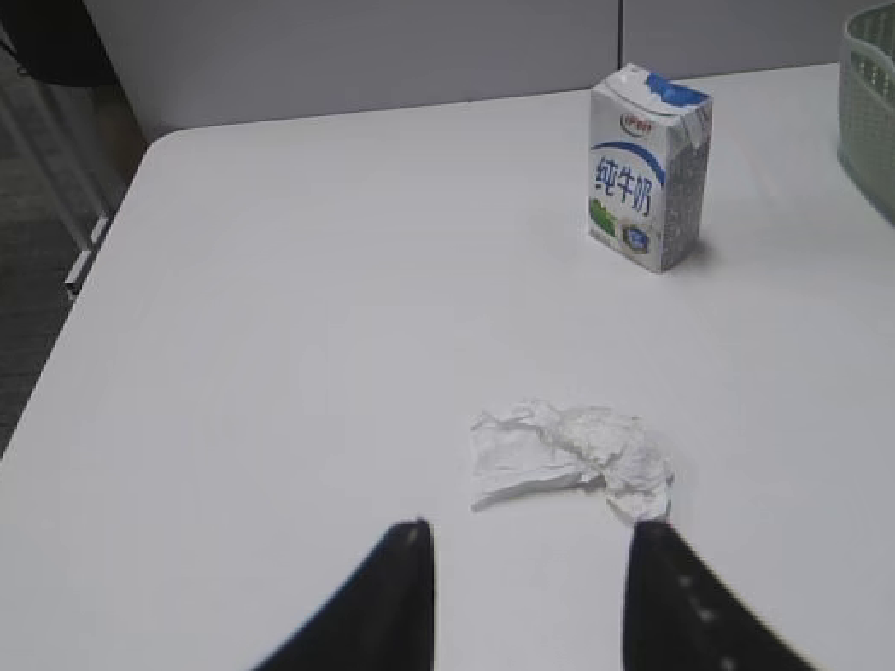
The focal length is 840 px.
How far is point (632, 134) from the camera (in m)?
0.473
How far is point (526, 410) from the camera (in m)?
0.447
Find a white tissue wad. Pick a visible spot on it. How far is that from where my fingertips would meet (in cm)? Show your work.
Where the fingertips would meet: pixel (528, 607), depth ≈ 12.0 cm
White tissue wad: pixel (533, 448), depth ≈ 43.5 cm
Ahead = object depth - fingertip depth = 43.5 - 12.0 = 31.5 cm
Right of the fingertips ≈ 1.0 cm
Down from the fingertips ≈ 1.1 cm
Distance = √(ahead² + right² + down²) = √(31.5² + 1.0² + 1.1²) = 31.5 cm
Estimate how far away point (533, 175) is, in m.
0.612
